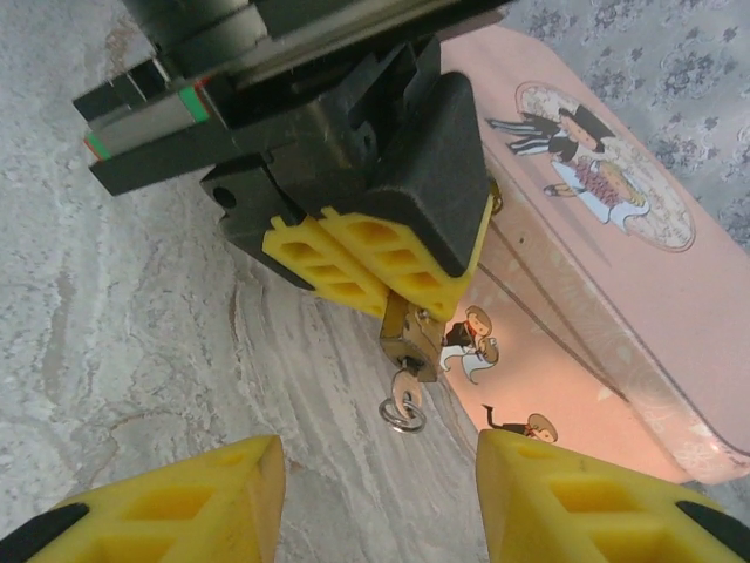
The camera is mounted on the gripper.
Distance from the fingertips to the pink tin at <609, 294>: 103 millimeters.
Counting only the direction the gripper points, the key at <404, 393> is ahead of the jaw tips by 42 millimeters.
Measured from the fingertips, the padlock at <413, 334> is 47 millimeters away.
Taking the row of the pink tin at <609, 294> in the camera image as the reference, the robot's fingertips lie below it.
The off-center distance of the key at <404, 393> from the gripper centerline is 8 millimeters to the right.
